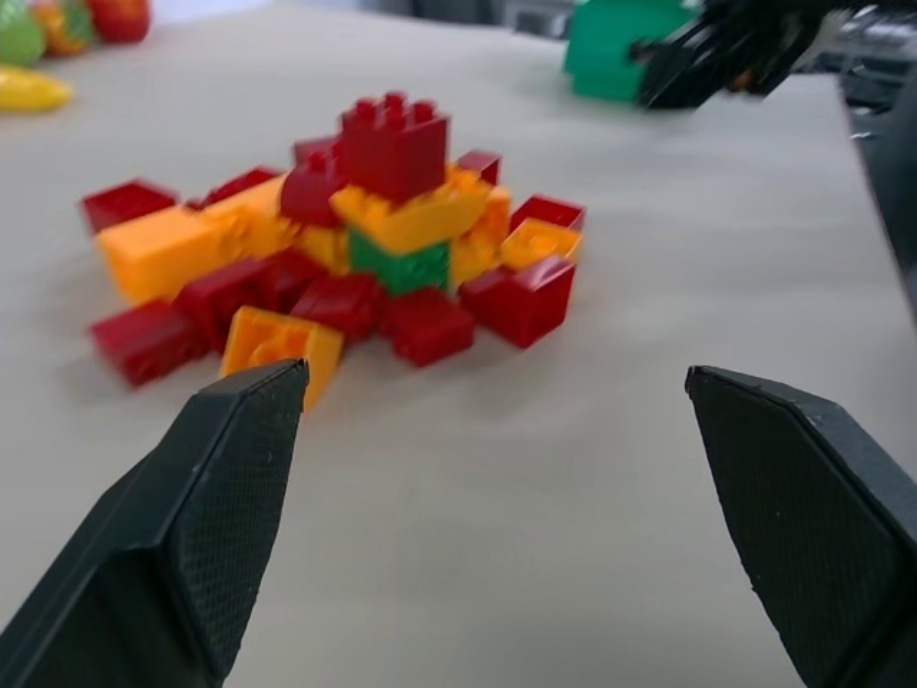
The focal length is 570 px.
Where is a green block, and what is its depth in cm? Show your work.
Position in the image: (401, 265)
Endpoints: (350, 259), (448, 272)
Span in the image = √((448 − 350)² + (272 − 259)²) = 99 px
True span ≈ 4.4 cm
Depth = focal length × true span / span in the image = 570 × 4.4 / 99 = 25.3 cm
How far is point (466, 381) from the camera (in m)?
0.229
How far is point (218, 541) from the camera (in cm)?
6.6
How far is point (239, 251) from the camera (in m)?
0.264
